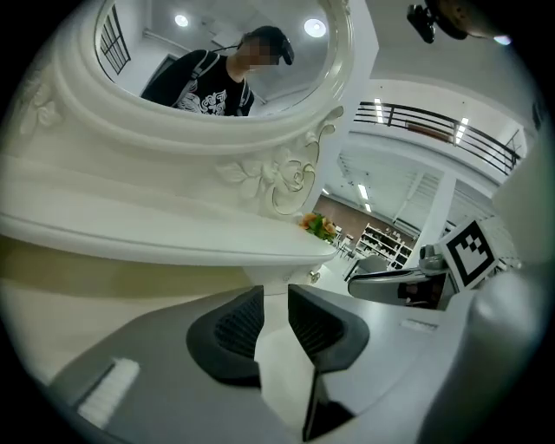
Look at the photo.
What's the distance between the spot at pixel 269,172 and the spot at pixel 323,110?
1) 116 millimeters 2) 175 millimeters
=> 2)
What is the depth value of the spot at pixel 208,124?
1) 118 millimeters 2) 494 millimeters 3) 307 millimeters 4) 190 millimeters
=> 1)
Give me the range from the camera to the spot at pixel 293,236.
1) 421 millimeters 2) 228 millimeters
=> 2)
How far away from the viewer does the spot at pixel 364,281 sit?
1) 390 millimeters 2) 240 millimeters 3) 147 millimeters
=> 3)
